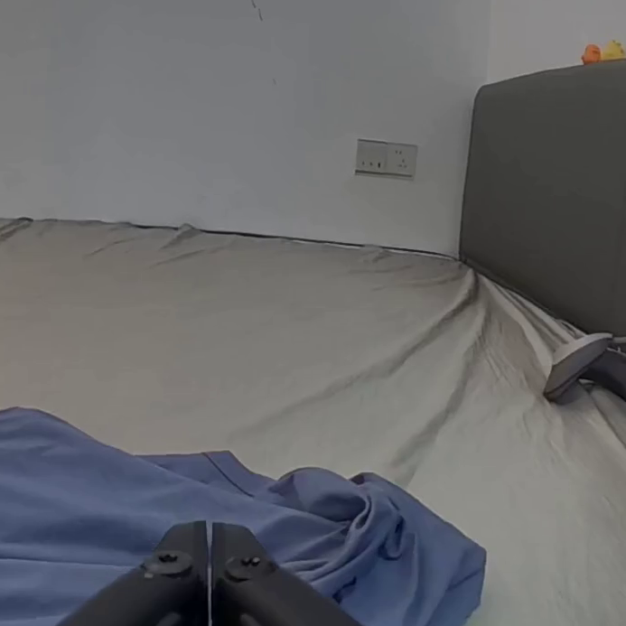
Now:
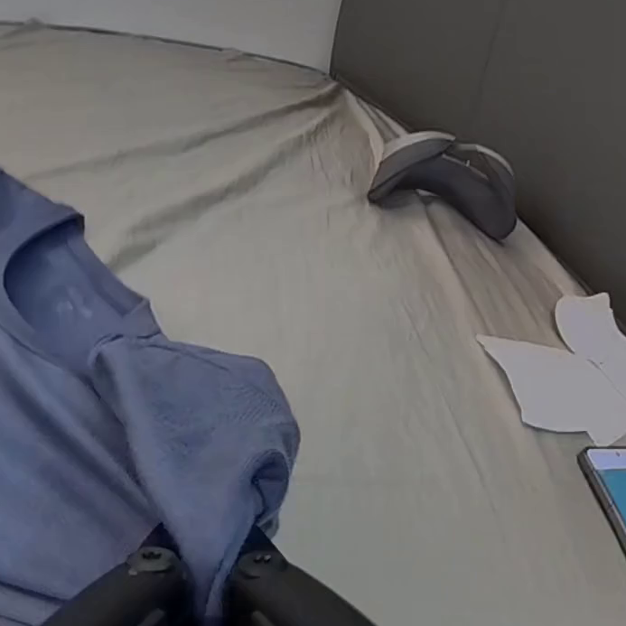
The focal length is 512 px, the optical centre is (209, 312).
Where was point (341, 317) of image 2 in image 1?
[565, 514]
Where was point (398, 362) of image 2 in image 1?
[612, 542]
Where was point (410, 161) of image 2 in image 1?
[581, 363]
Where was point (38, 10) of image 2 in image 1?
[189, 215]
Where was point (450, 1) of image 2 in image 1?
[574, 190]
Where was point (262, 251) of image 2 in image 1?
[492, 466]
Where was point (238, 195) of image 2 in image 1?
[454, 414]
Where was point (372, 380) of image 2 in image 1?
[599, 560]
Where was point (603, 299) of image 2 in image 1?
out of view
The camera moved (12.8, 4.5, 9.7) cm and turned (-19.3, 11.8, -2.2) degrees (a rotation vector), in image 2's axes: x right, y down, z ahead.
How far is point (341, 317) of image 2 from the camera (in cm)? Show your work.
In image 1: (565, 514)
Lens distortion: too large to triangulate
Depth by eye ≈ 34.4 cm
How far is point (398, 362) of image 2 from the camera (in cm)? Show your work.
In image 1: (612, 542)
Lens distortion: too large to triangulate
Depth by eye ≈ 31.5 cm
